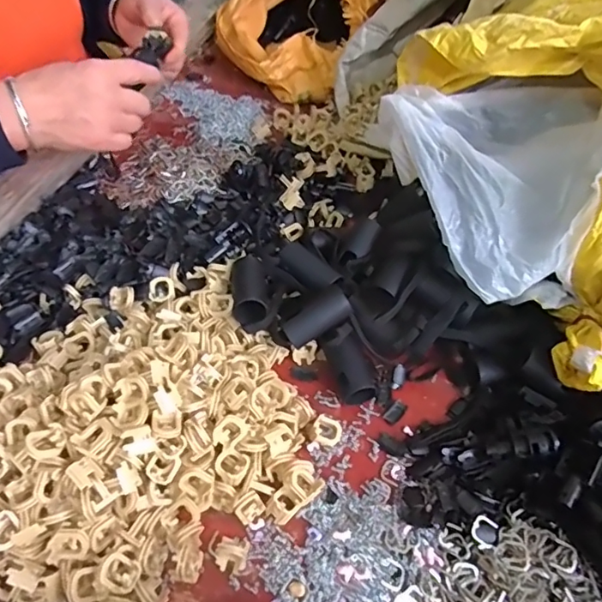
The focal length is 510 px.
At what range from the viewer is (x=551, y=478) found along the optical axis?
37.9 centimetres

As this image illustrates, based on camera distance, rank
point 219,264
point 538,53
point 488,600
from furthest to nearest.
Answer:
point 219,264 → point 538,53 → point 488,600

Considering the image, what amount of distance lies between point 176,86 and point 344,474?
0.579 meters

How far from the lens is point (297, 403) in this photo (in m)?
0.435

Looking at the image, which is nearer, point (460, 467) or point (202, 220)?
point (460, 467)

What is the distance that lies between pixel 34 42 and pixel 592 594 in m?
0.733

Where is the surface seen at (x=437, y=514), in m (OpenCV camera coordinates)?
(0.103, 0.161, 0.383)

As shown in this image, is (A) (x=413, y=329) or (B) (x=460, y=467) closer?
(B) (x=460, y=467)

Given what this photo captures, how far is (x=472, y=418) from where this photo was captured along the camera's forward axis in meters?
0.435

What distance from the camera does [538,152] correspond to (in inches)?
16.93

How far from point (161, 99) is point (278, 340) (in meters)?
0.432

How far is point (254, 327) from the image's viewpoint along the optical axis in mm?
444

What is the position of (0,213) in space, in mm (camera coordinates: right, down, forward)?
(-305, -89, 517)

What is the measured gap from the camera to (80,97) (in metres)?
0.464

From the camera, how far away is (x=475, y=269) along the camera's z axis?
0.407m

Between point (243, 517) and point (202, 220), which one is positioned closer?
point (243, 517)

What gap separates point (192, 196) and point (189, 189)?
0.012 m

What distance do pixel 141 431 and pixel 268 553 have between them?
5.08 inches

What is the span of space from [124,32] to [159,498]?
0.531 metres

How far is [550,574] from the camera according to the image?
0.355 metres

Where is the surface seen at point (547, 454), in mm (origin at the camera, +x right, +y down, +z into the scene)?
(189, 117, 391)

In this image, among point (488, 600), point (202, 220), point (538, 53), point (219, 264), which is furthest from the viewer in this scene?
point (202, 220)

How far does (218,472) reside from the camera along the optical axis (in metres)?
0.385
